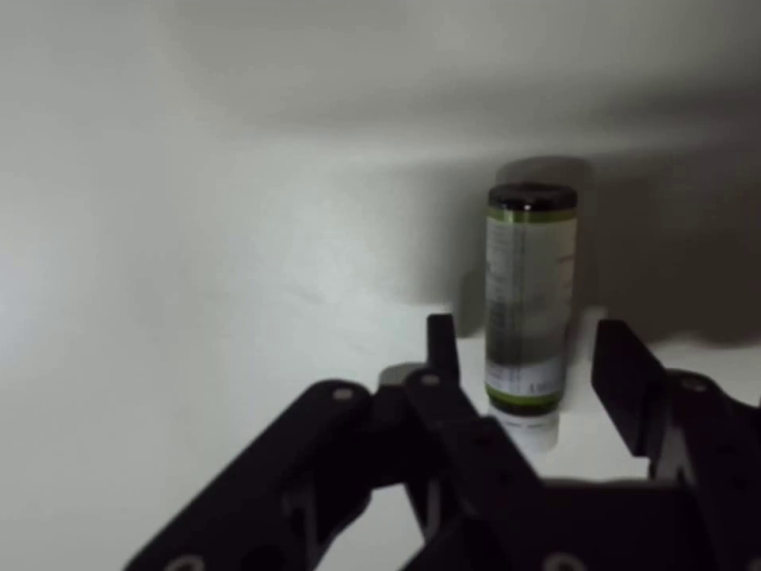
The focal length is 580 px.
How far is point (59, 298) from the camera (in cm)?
20.9
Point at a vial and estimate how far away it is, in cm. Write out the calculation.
Pixel: (533, 208)
Edges: (486, 297), (571, 302)
Span in pixels = sqrt((571 - 486)^2 + (302 - 297)^2) = 85 px
Physical span ≈ 2.3 cm
Depth = focal length * physical span / span in pixels = 580 * 2.3 / 85 = 15.7 cm
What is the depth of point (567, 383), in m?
0.19
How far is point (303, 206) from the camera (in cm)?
18.1
